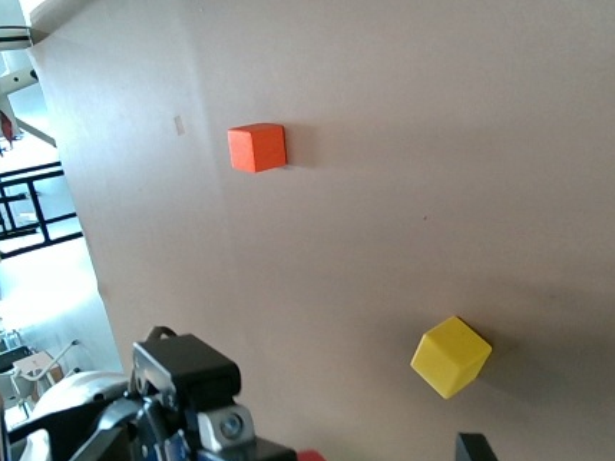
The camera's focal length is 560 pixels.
[request] How far is the point at <78, 135> to the point at <195, 202> in centimetres? Round it.
[reply] 53 centimetres.
[request] How far is the point at <465, 325> to the point at <551, 302> in centimetres? Round it.
[reply] 10 centimetres.
[request] How far is the point at <579, 348> to the point at <406, 119> in centimetres? Round it.
[reply] 26 centimetres.
[request] Distance of the point at <78, 135> from the lens in centimetres? Round it.
[reply] 129 centimetres.
